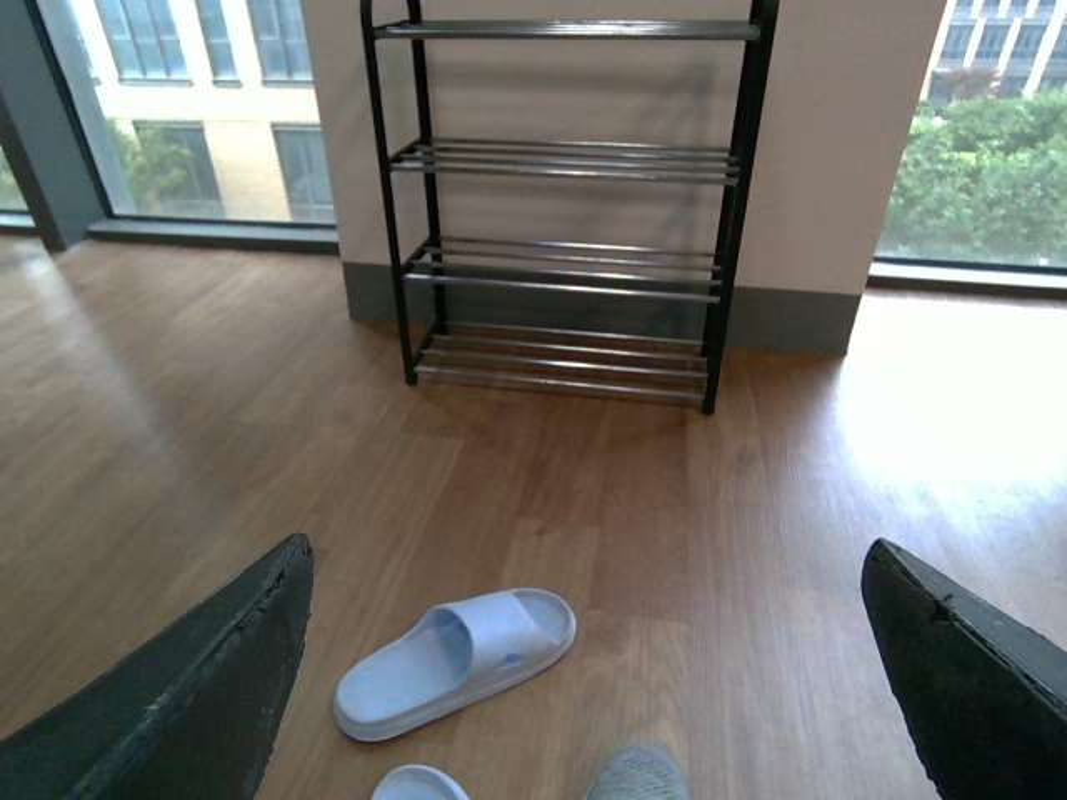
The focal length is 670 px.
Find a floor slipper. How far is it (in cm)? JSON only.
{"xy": [472, 649], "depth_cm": 63.4}
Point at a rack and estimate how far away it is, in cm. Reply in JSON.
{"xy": [551, 357], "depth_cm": 122.9}
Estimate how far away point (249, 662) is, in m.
0.08
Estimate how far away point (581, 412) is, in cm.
104.3
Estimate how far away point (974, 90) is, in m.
1.38
